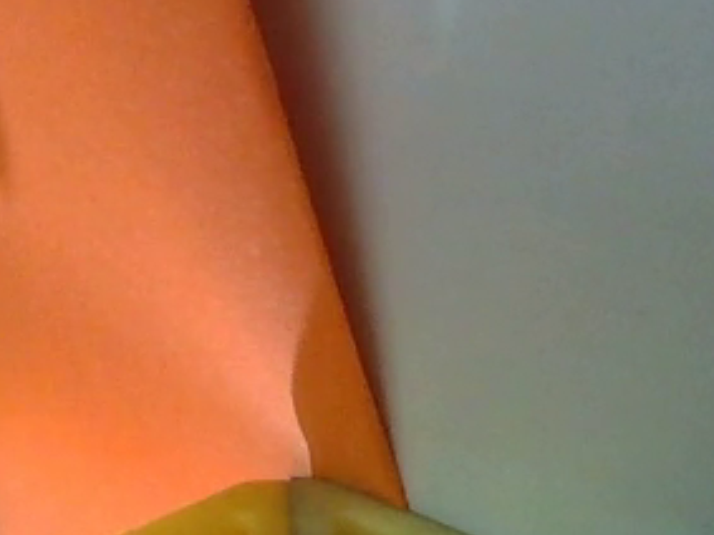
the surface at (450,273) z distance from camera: 71 millimetres
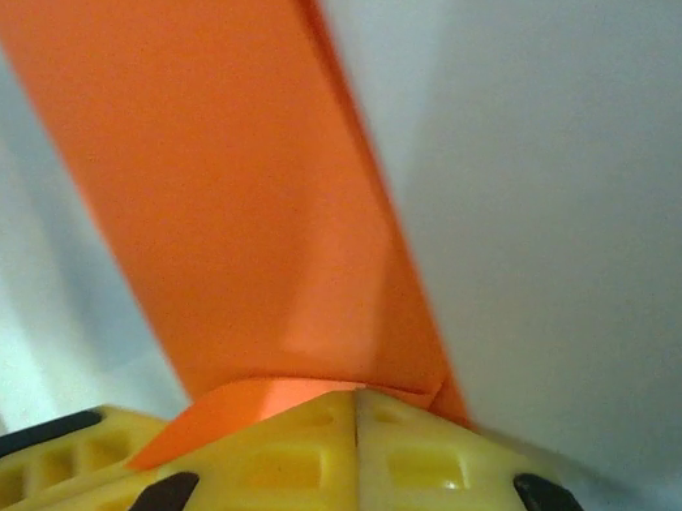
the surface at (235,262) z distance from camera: 108 millimetres
